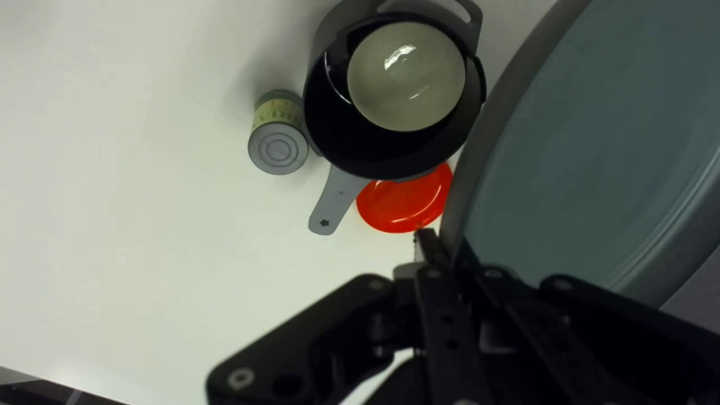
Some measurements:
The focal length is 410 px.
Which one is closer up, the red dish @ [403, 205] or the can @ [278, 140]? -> The can.
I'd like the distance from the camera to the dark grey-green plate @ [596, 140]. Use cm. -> 18.1 cm.
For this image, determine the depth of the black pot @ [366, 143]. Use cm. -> 31.6 cm.
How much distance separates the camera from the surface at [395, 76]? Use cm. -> 30.7 cm.
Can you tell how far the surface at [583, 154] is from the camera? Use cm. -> 18.4 cm.
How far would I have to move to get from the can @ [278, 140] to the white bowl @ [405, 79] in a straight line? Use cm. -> 10.5 cm.
